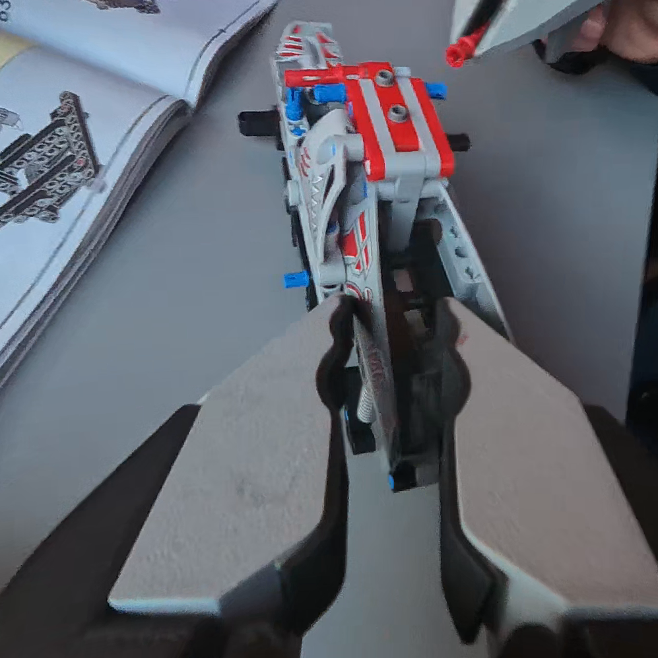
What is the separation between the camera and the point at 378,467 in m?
0.20

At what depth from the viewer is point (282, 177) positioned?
256 mm

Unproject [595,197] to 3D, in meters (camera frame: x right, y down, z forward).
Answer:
(0.142, -0.069, 0.265)

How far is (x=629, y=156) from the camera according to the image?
0.918ft

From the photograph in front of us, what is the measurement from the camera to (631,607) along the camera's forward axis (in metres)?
0.06

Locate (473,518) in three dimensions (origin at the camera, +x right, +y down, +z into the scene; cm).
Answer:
(2.1, 2.6, 7.1)

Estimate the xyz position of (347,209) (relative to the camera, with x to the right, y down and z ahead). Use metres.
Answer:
(0.007, -0.034, 0.154)

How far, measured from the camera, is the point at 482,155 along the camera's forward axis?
273 mm

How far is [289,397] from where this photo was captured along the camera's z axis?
0.10m

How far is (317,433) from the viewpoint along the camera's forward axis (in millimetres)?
89

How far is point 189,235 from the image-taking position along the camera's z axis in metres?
0.24

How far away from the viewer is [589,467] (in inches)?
3.01
